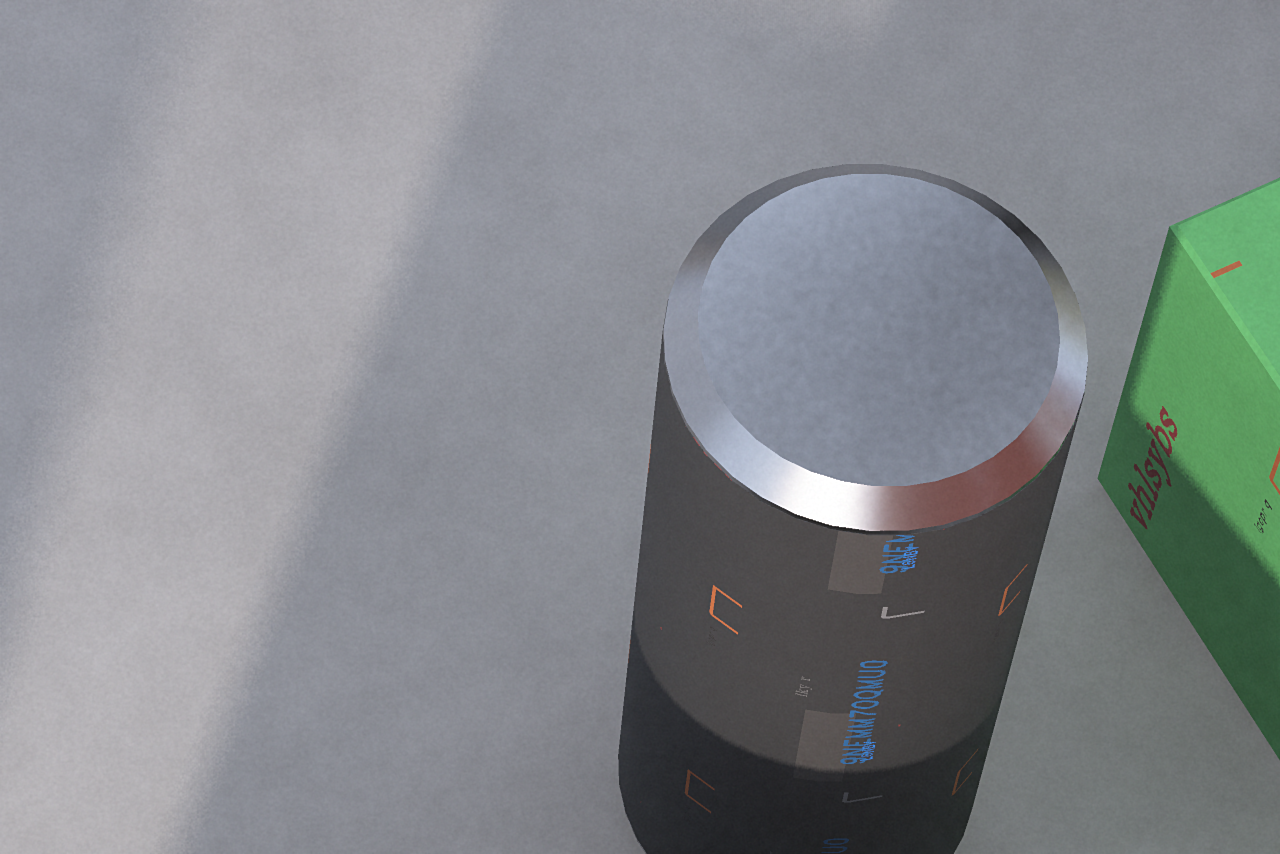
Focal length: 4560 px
Input: How far is pixel x=1040, y=602 from me, looking through this camera?
[1] 69.8 cm [2] 114.9 cm [3] 42.4 cm [4] 189.1 cm
Output: 1
Input: Q: distance between the can near x=842, y=514 and pixel x=837, y=160?
[1] 18.9 cm [2] 30.0 cm [3] 7.5 cm [4] 11.9 cm
Output: 1
Input: Is the camera closer to the can near x=842, y=514 than to pixel x=1277, y=658?
[1] No [2] Yes
Output: 2
